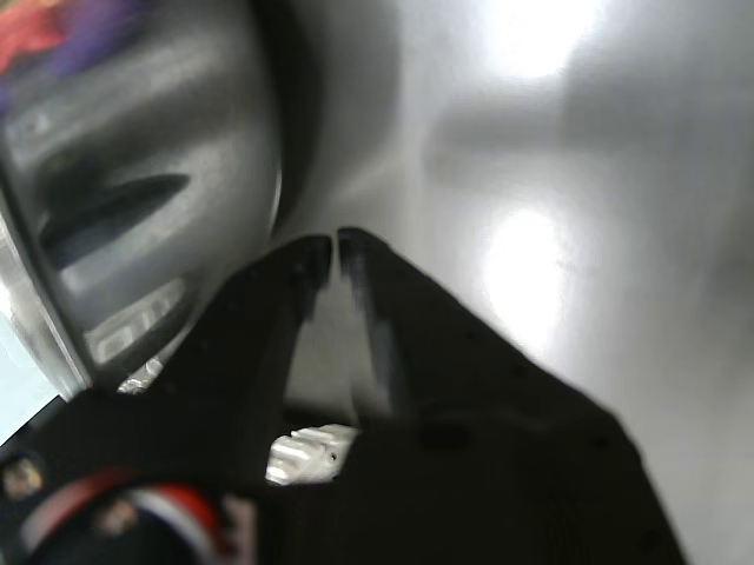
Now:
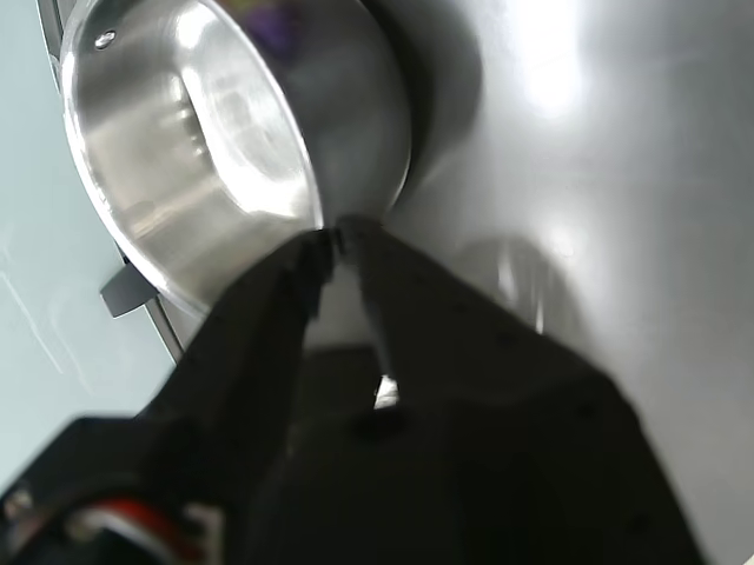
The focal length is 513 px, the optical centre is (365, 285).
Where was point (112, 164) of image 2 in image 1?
out of view
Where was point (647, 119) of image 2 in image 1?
[680, 194]
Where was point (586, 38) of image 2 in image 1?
[591, 27]
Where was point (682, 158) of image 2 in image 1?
[724, 270]
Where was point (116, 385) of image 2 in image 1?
[24, 372]
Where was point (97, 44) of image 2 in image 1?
out of view
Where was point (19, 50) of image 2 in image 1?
out of view
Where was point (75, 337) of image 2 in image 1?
out of view
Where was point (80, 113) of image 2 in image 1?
out of view
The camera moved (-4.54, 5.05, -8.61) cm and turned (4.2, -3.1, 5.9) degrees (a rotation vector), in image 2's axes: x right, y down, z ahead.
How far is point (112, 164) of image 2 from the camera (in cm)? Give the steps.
In image 1: out of view, so can't triangulate
Depth: about 30.6 cm
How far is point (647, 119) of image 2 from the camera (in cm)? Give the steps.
In image 1: (680, 194)
Lens distortion: too large to triangulate
Depth: about 18.3 cm
